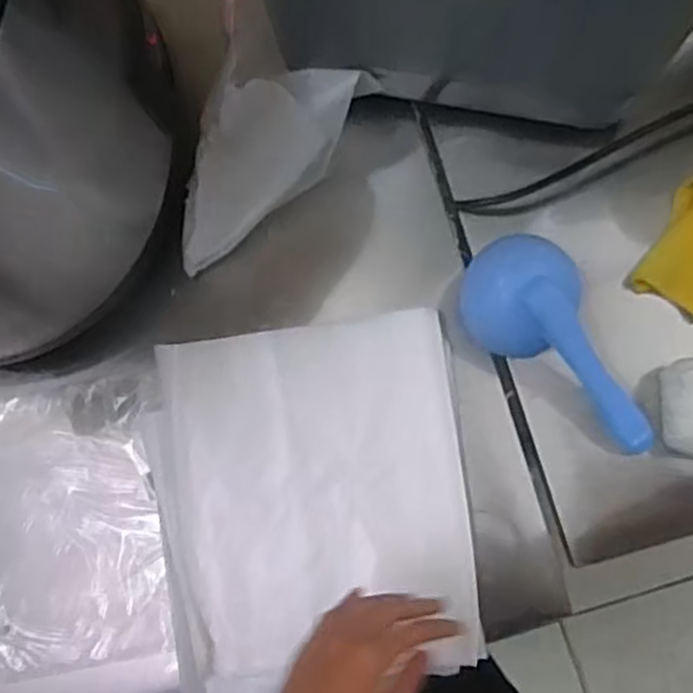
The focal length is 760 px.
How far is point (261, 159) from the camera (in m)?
0.607
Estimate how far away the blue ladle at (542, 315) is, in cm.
60.4
